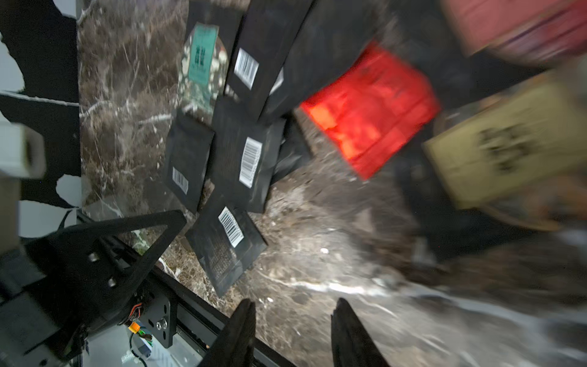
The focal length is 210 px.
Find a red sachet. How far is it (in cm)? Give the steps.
Location: (371, 108)
Opposite edges: (345, 73), (405, 143)
Span in the image = √((405 - 345)² + (143 - 73)²) = 92 px
True span ≈ 5.1 cm
Depth = focal length × true span / span in the image = 210 × 5.1 / 92 = 11.6 cm
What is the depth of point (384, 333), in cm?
13.2
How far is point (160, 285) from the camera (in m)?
0.267
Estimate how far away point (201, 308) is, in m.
0.236
